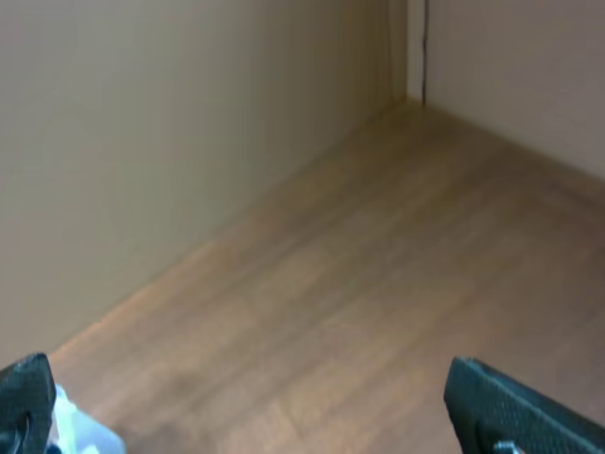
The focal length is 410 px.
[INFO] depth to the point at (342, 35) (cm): 59.1
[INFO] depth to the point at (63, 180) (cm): 46.2
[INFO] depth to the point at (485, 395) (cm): 8.5
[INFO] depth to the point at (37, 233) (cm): 47.8
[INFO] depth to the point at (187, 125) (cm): 52.2
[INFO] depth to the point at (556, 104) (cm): 56.3
